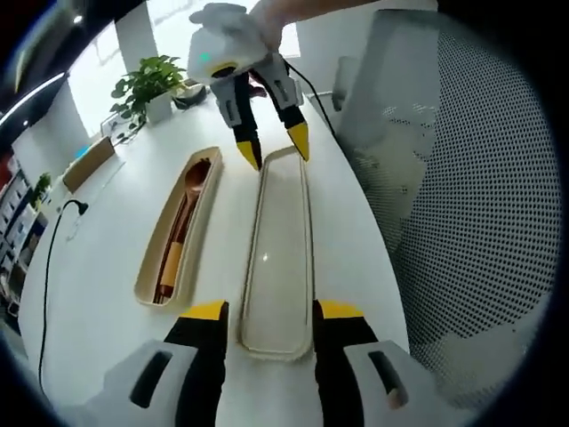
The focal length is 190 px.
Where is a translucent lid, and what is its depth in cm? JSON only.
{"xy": [280, 253], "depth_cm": 16.0}
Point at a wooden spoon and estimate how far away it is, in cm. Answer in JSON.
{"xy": [197, 179], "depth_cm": 23.0}
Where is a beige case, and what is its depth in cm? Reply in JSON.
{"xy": [156, 251], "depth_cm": 16.0}
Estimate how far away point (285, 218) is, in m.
0.186
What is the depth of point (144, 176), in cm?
31.4
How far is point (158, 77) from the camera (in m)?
0.557
